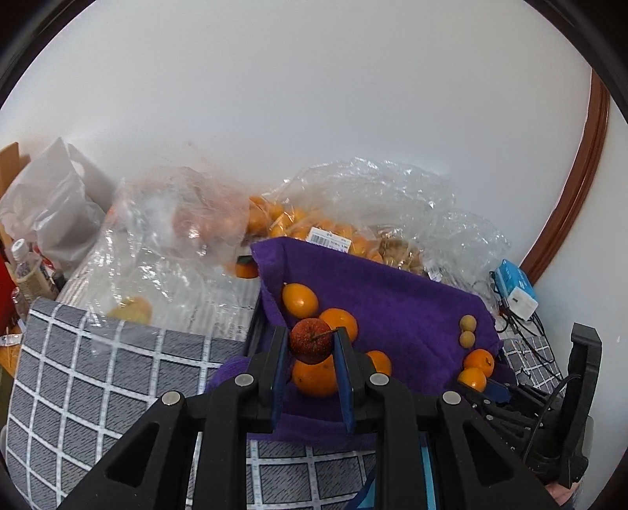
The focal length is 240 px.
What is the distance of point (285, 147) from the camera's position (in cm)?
33.5

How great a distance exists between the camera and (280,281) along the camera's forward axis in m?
0.237

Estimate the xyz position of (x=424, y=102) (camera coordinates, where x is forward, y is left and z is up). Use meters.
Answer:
(0.284, -0.184, 0.273)

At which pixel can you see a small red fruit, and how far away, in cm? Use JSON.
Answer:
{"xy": [311, 340], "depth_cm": 10.9}

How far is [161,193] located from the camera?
222 millimetres

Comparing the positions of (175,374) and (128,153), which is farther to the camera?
(128,153)

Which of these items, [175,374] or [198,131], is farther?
[198,131]

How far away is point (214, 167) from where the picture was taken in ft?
1.133

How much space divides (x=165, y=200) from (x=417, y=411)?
0.279 m

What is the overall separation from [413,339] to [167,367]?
0.257 m

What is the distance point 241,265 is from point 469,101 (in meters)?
0.461

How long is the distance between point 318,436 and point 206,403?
105 millimetres

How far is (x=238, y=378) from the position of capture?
0.253ft

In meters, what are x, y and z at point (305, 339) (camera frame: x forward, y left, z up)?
(0.110, 0.002, -0.032)

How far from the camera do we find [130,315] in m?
0.176

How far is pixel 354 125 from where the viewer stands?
1.037 ft

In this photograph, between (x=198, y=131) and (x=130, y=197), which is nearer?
(x=130, y=197)

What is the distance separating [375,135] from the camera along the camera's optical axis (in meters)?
0.326
